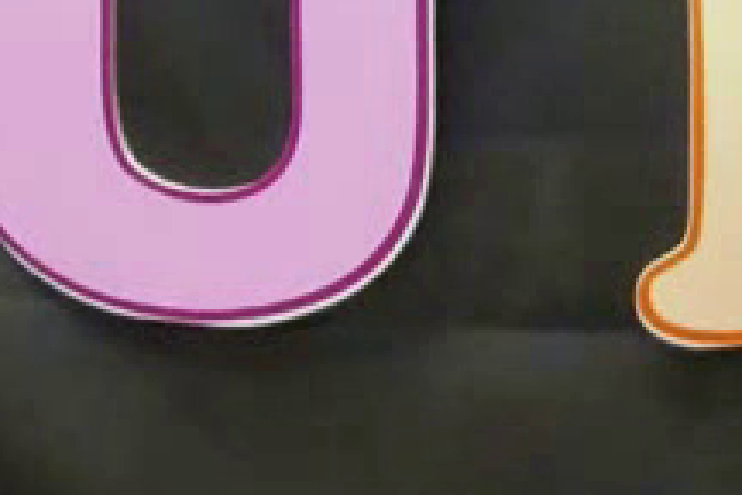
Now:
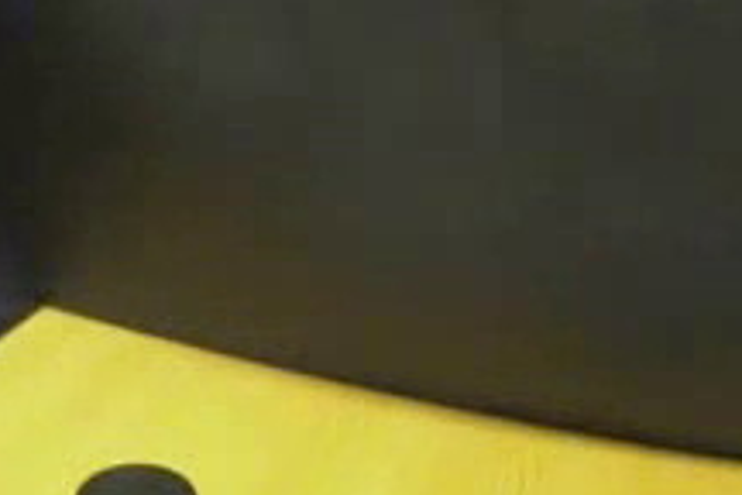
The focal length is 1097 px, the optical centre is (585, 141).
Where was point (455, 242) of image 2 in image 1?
out of view
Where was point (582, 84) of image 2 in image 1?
out of view
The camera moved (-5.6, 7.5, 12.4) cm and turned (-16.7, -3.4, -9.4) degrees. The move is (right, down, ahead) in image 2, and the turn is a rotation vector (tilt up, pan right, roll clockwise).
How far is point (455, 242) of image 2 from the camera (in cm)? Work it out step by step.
Same point in image 1: out of view, so can't triangulate
Estimated depth ≈ 46.2 cm
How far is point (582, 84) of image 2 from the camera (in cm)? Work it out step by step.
Same point in image 1: out of view, so can't triangulate
Estimated depth ≈ 42.6 cm
